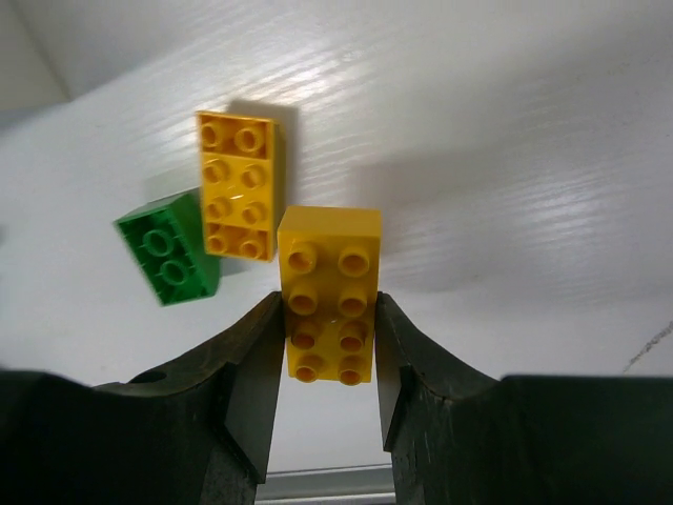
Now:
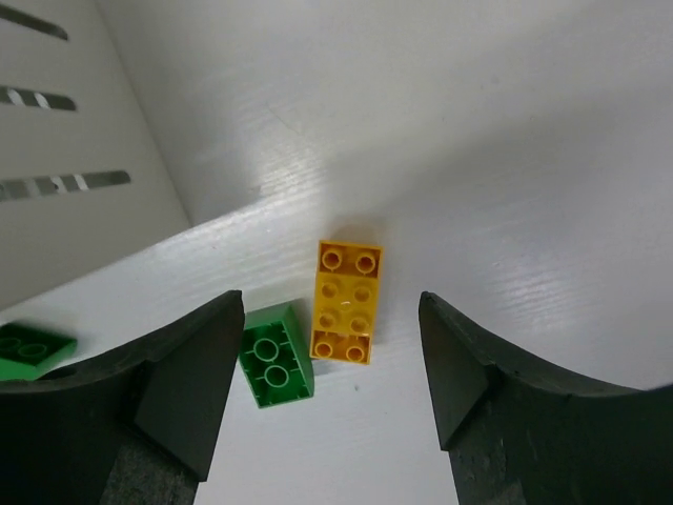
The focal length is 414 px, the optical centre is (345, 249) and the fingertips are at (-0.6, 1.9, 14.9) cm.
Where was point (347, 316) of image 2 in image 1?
[238, 205]
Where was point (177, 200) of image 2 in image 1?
[43, 59]
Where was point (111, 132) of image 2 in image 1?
out of view
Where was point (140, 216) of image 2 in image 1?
out of view
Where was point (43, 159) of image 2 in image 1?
out of view
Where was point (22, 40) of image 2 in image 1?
out of view
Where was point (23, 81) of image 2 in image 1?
out of view
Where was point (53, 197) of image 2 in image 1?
out of view
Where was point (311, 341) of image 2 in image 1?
[204, 234]
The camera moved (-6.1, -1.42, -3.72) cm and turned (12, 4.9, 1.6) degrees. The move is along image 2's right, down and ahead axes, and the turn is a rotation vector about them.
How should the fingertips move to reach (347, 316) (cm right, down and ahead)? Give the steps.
Same point in image 1: (238, 205)
Lens distortion: small
Without the rotation = (238, 205) rotated by (-12, -4.9, -1.6) degrees = (199, 296)
Shift in x = 199 - 347 = -148 px
Pixels from centre = 199 - 345 = -146 px
Depth = (focal length * move right - pixels from centre * move ahead) / shift = (414 * (-6.1) - (-146) * (-3.72)) / (-148) = (-2525.4 - 543.12) / (-148) = -3068.52 / (-148) = 20.7 cm
Right of the camera = (x - centre x) * depth / focal length = (347 - 345) * 20.7 / 414 = 0.1 cm
Down from the camera = (y - centre y) * depth / focal length = (316 - 249) * 20.7 / 414 = 3.3 cm
From the fingertips = (right, down, depth) - fingertips = (0.1, 3.3, 20.7) - (-0.6, 1.9, 14.9) = (0.7, 1.4, 5.8) cm
Would closing now pinch that exact spot? no
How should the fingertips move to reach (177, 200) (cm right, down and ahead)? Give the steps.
Same point in image 1: (43, 59)
Lens distortion: small
Without the rotation = (43, 59) rotated by (-12, -4.9, -1.6) degrees = (5, 156)
Shift in x = 5 - 177 = -172 px
Pixels from centre = 5 - 345 = -340 px
Depth = (focal length * move right - pixels from centre * move ahead) / shift = (414 * (-6.1) - (-340) * (-3.72)) / (-172) = (-2525.4 - 1264.8) / (-172) = -3790.2 / (-172) = 22.0 cm
Right of the camera = (x - centre x) * depth / focal length = (177 - 345) * 22.0 / 414 = -8.9 cm
Down from the camera = (y - centre y) * depth / focal length = (200 - 249) * 22.0 / 414 = -2.6 cm
From the fingertips = (right, down, depth) - fingertips = (-8.9, -2.6, 22.0) - (-0.6, 1.9, 14.9) = (-8.3, -4.5, 7.1) cm
Would closing now pinch that exact spot? no
